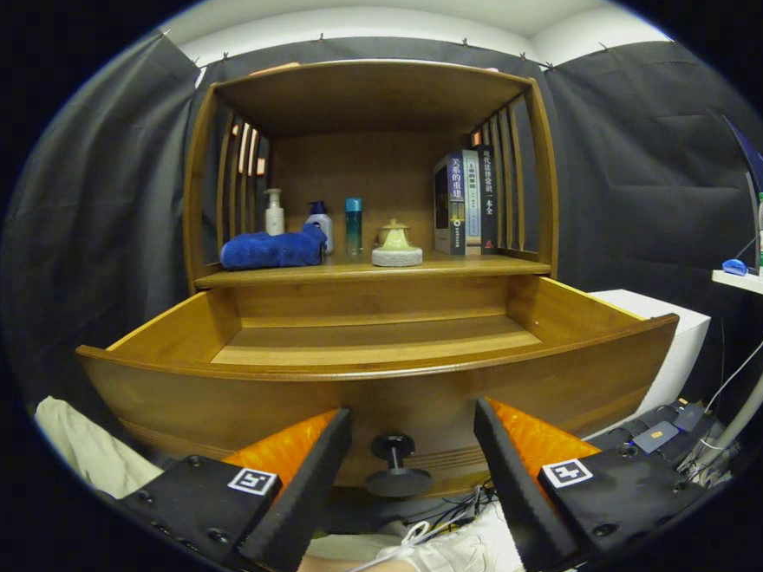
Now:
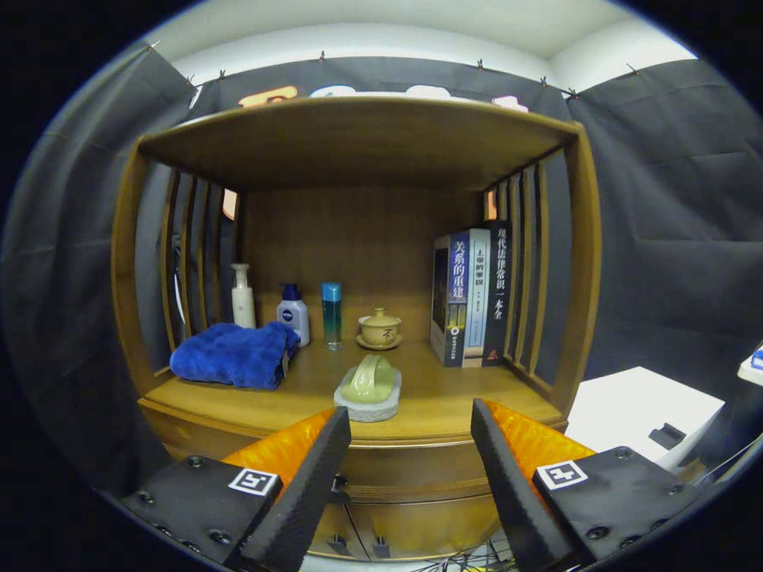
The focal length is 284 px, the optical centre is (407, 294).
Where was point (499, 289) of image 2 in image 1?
[488, 192]
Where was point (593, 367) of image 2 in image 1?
hidden
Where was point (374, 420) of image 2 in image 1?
[406, 265]
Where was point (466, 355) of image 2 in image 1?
[468, 243]
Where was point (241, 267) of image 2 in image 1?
[274, 191]
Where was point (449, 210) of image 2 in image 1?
[445, 145]
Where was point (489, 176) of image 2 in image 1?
[475, 119]
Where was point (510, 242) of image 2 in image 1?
[493, 161]
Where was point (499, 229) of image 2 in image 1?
[484, 150]
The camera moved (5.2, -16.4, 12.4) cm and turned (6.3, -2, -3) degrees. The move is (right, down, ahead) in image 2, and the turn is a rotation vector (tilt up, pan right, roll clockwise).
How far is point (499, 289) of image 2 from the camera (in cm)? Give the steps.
Match in image 1: (488, 192)
Lens distortion: too large to triangulate
Estimated depth ≈ 44.6 cm
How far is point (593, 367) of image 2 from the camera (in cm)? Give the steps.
Match in image 1: hidden, so can't triangulate
Estimated depth ≈ 103.6 cm
